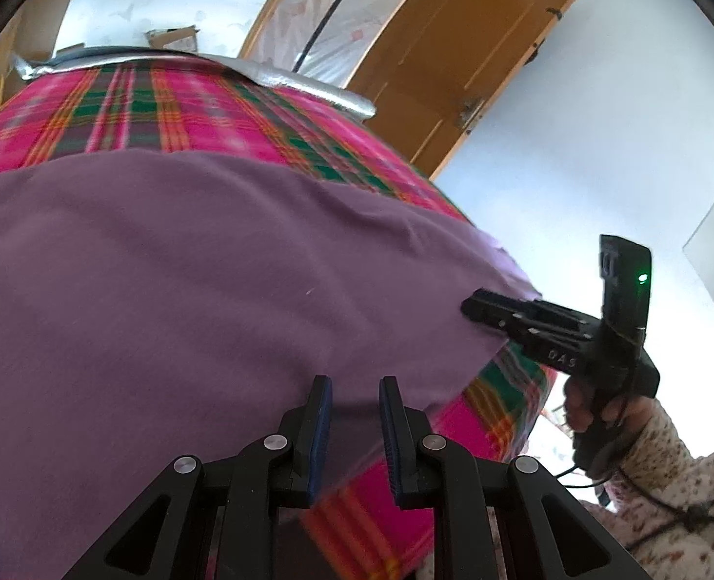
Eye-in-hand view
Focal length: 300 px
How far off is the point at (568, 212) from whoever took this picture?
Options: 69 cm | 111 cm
111 cm
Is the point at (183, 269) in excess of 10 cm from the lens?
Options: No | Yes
Yes
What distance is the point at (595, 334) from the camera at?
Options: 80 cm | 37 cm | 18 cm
18 cm
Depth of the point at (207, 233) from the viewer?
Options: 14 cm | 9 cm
14 cm
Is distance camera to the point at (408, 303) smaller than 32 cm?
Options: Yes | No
Yes
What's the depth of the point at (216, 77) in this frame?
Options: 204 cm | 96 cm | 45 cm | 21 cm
45 cm
